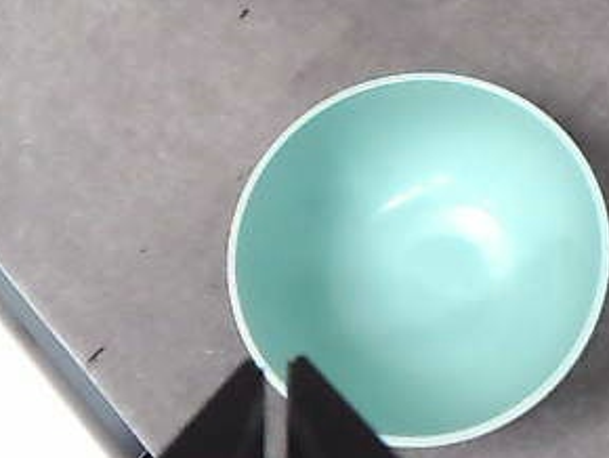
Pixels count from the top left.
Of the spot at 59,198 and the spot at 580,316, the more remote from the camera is the spot at 59,198.
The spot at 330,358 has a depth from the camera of 13.2 inches.
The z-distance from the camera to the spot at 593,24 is 14.2 inches.
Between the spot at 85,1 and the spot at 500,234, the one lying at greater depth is the spot at 85,1.
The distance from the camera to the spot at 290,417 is 4.2 inches.
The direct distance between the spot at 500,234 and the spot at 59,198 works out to 7.4 inches.
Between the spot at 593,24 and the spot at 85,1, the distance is 9.0 inches.
